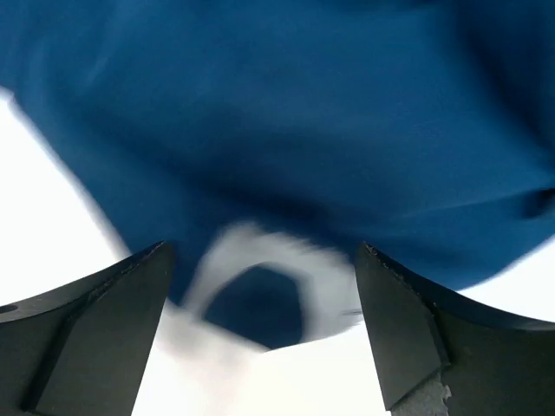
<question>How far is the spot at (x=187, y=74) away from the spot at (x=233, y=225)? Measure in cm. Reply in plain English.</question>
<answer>roughly 7.4cm</answer>
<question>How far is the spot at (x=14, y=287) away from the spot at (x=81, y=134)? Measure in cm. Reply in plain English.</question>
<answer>roughly 10.6cm</answer>
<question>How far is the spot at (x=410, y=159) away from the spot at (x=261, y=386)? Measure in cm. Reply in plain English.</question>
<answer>roughly 16.5cm</answer>
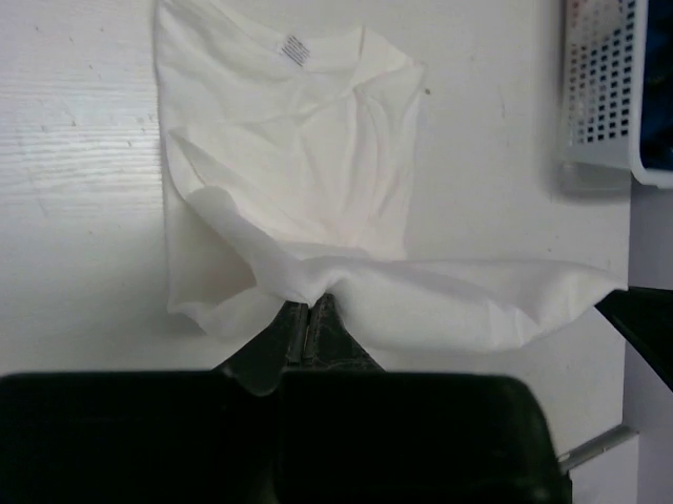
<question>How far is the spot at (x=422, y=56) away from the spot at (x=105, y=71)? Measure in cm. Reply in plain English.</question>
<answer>roughly 28.2cm</answer>
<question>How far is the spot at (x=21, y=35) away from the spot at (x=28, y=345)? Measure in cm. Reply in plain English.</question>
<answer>roughly 19.9cm</answer>
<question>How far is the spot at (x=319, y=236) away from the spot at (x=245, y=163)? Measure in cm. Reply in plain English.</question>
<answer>roughly 8.9cm</answer>
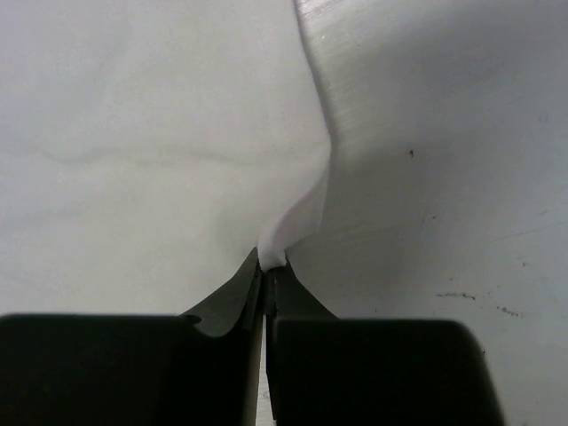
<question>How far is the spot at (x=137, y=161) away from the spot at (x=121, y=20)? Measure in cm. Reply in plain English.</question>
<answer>roughly 4.9cm</answer>
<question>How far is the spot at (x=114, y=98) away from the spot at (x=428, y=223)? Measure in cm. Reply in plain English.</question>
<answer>roughly 12.6cm</answer>
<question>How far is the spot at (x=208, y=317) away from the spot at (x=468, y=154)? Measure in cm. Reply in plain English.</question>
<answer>roughly 10.0cm</answer>
